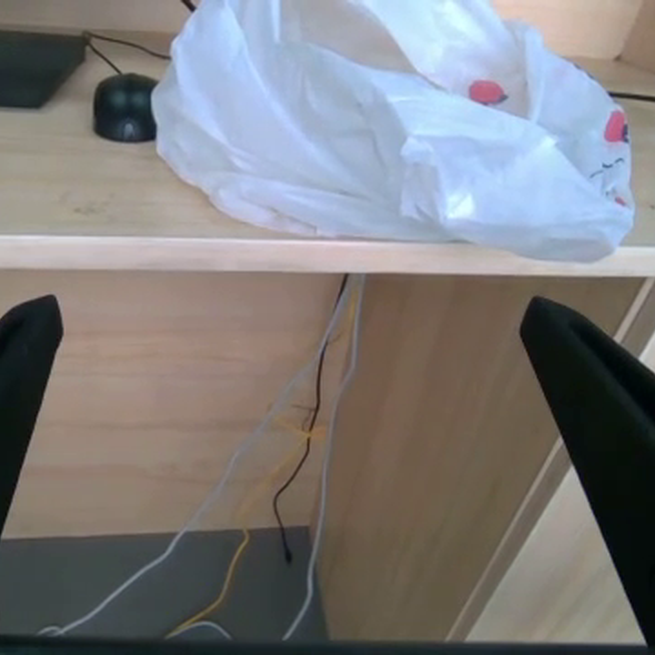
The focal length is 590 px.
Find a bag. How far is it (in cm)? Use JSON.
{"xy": [399, 119], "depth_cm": 21.6}
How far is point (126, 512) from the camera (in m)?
1.083
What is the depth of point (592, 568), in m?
0.510
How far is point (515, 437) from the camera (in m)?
0.483
